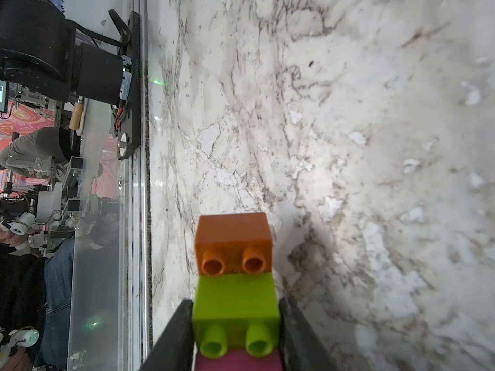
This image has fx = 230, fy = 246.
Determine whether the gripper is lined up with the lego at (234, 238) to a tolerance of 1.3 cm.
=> No.
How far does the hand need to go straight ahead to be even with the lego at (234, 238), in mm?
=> 10 mm from the fingertips.
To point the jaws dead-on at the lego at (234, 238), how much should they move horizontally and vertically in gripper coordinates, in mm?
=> Shift 1 mm to the right and 29 mm up.
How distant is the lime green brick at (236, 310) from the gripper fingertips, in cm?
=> My estimate: 1.7 cm.
